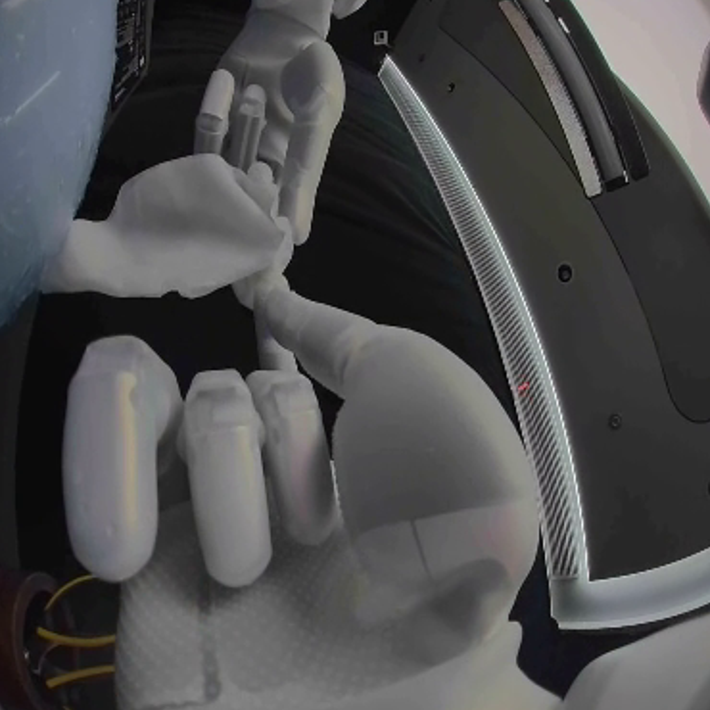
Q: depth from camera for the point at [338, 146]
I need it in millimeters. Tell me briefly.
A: About 1116 millimeters.
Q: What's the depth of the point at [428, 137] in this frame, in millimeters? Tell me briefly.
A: Its depth is about 1571 millimeters.
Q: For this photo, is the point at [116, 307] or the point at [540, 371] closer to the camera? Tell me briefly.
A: Going with the point at [116, 307].
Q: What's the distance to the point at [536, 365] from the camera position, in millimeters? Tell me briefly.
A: The camera is 1087 millimeters from the point at [536, 365].
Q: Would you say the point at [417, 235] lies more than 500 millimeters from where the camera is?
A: Yep.
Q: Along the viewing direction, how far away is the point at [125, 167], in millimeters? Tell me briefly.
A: It's roughly 523 millimeters from the lens.
